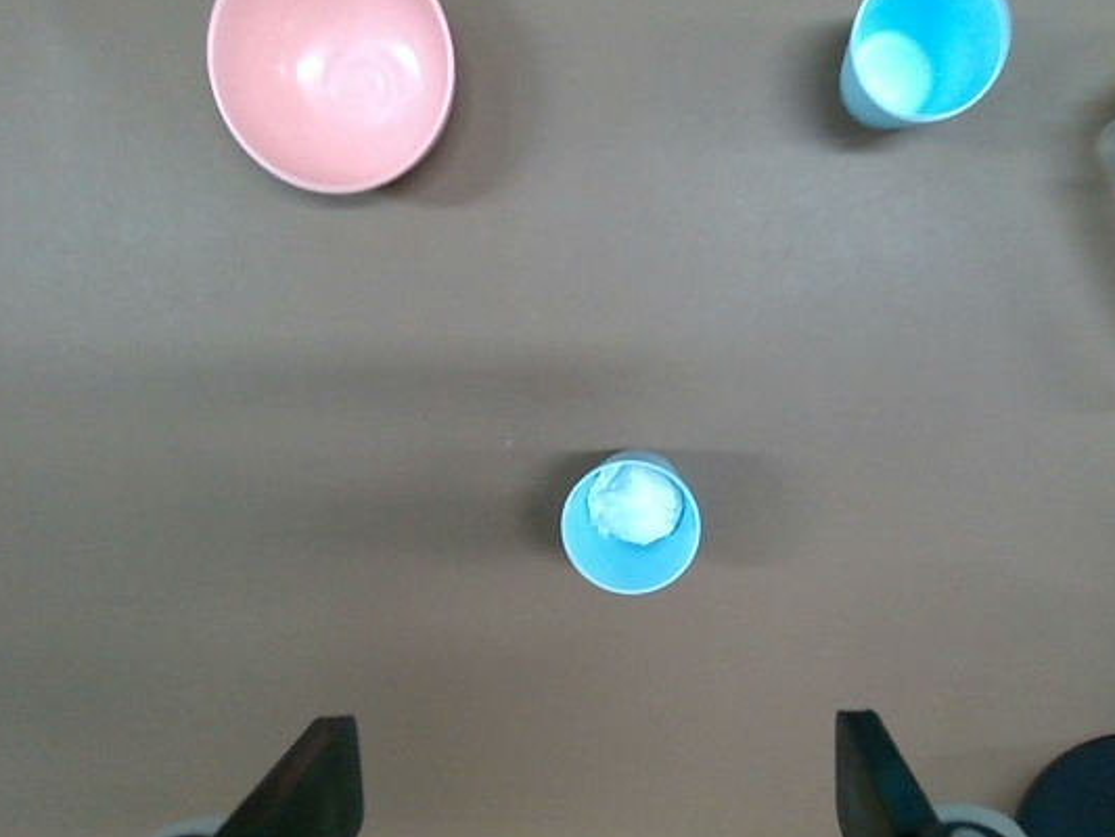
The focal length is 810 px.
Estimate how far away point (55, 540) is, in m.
0.55
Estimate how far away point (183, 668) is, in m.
0.56
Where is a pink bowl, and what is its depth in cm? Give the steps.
Location: (329, 47)
Opposite edges: (221, 112), (438, 4)
Size in pixels = sqrt((438 - 221)^2 + (112 - 4)^2) = 242 px
Actual size: about 13.3 cm
Depth = focal length * actual size / size in pixels = 810 * 13.3 / 242 = 44.5 cm
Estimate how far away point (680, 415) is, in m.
0.52
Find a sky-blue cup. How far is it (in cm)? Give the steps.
Location: (628, 570)
Opposite edges: (584, 478), (680, 574)
Size in pixels = sqrt((680 - 584)^2 + (574 - 478)^2) = 136 px
Actual size: about 8.6 cm
Depth = focal length * actual size / size in pixels = 810 * 8.6 / 136 = 51.2 cm
